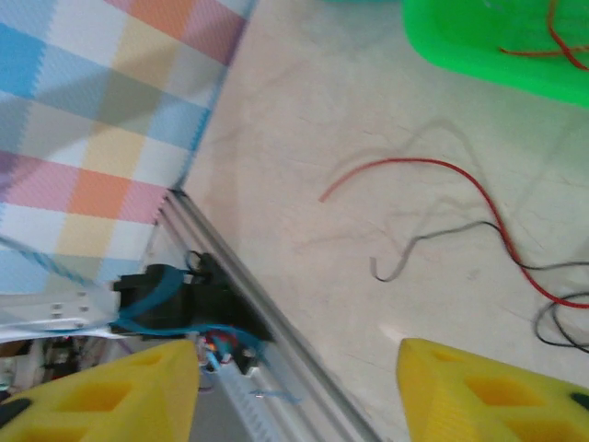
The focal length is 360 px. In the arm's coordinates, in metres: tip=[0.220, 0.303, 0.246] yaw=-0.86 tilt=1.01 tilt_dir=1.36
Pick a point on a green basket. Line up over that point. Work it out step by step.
Green basket: at (458, 34)
Going straight down, the gripper lands at: (526, 334)
Gap right in the picture ≈ 0.007 m (measured parallel to the ground, though from here the point appears left of the landing spot)
Gap up in the picture ≈ 0.213 m
Picture right, in the arm's axes = (cos(yaw), sin(yaw)) = (cos(-0.86), sin(-0.86)) = (0.652, -0.758)
Picture up, in the arm's axes = (-sin(yaw), cos(yaw)) = (0.758, 0.652)
Move = gap right × picture right + gap up × picture up = 0.007 × (0.652, -0.758) + 0.213 × (0.758, 0.652) = (0.166, 0.134) m
Target = tip + move = (0.220, 0.303) + (0.166, 0.134) = (0.386, 0.437) m
Length of the move = √(0.166² + 0.134²) = 0.213 m
Lined up before moving (within 0.02 m)? 0.213 ≥ 0.02, so no
